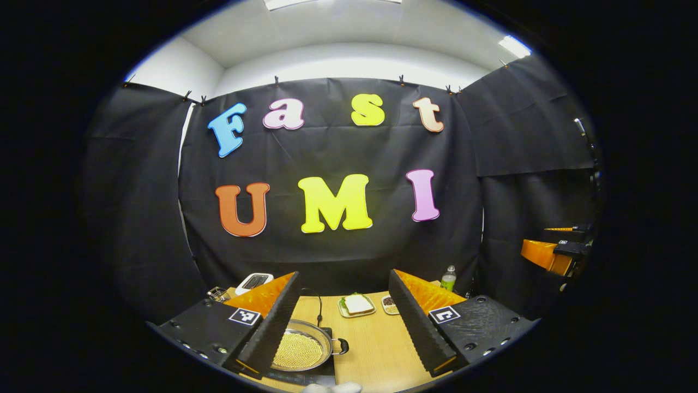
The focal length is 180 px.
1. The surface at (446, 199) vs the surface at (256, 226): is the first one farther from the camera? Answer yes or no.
yes
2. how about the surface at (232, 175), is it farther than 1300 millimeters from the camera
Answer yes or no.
no
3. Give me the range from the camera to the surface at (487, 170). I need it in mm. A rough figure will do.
720 millimeters
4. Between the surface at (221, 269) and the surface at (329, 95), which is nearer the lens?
the surface at (221, 269)
